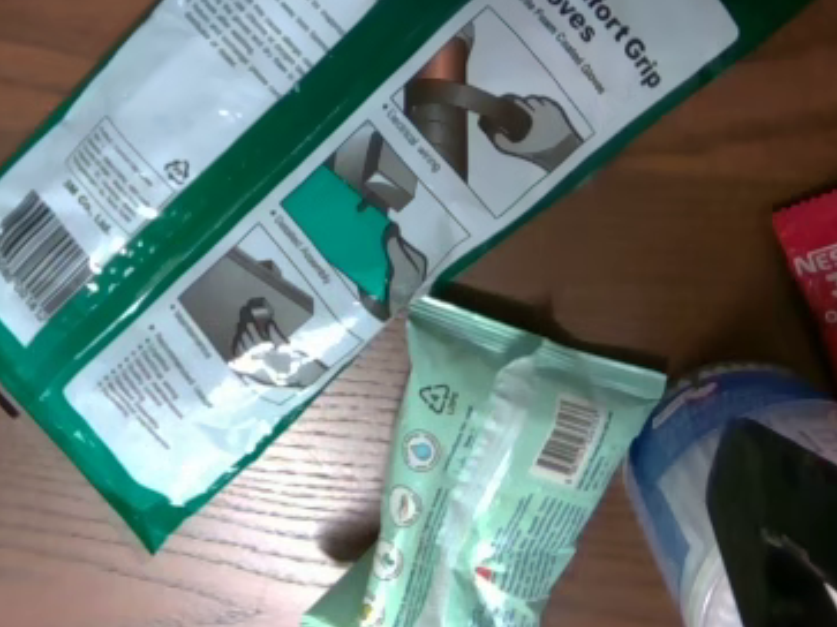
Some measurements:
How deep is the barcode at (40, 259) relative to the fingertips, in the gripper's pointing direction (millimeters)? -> 155 mm ahead.
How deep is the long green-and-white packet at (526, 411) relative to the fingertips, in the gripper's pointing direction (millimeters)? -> 117 mm ahead.
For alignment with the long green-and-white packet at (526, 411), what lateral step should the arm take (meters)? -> Something like 0.064 m right.
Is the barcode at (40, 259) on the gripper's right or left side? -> Should be left.
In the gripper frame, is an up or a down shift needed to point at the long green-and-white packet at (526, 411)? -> Shift down.
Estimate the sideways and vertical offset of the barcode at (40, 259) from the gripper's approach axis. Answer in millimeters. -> It's 98 mm left and 50 mm down.
